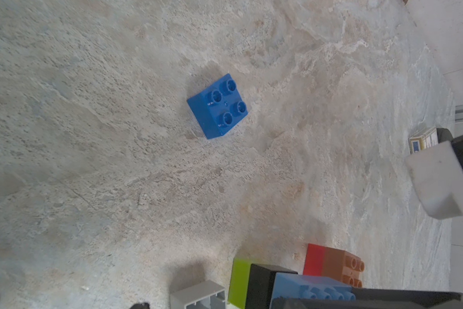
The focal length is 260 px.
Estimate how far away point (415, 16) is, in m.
0.487
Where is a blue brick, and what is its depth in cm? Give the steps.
Position in the image: (217, 107)
Edges: (198, 122), (240, 95)
Apparent size = √((240 − 198)² + (122 − 95)²) = 50 px
Physical size ≈ 3.6 cm
Depth = focal length × physical size / apparent size = 260 × 3.6 / 50 = 18.7 cm
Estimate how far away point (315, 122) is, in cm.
27.3
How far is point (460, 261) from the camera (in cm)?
56.1
